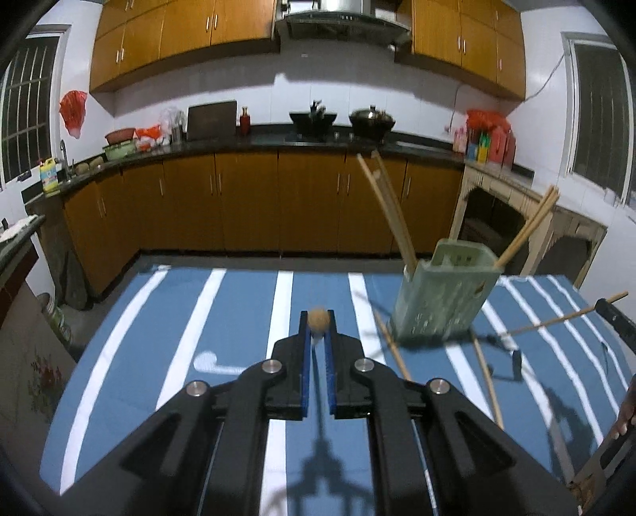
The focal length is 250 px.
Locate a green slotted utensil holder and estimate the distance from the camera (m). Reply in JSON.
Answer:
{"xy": [441, 294], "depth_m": 0.266}

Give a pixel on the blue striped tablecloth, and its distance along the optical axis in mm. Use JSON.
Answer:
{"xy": [247, 318], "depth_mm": 354}

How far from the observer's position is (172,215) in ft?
4.626

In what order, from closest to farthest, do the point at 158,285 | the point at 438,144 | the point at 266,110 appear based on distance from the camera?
the point at 158,285, the point at 266,110, the point at 438,144

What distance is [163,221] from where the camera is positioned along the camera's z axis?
1429 mm

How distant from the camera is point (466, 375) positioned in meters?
0.270

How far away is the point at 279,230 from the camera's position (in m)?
1.516

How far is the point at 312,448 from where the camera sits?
0.645 ft

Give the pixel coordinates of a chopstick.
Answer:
(319, 319)

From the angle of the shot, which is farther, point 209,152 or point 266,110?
point 266,110

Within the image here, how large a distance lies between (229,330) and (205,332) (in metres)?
0.038

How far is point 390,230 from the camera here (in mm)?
1546

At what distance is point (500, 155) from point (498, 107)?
65.1cm

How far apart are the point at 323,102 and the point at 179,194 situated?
3.987ft

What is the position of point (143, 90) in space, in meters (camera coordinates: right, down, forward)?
(-1.509, -1.465, 1.318)

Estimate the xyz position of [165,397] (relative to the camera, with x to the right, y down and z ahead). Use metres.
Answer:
(-0.184, 0.169, 0.219)

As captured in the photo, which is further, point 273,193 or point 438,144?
point 438,144

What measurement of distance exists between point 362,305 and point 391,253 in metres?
1.335

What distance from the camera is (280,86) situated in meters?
1.476

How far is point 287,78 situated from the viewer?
1444mm
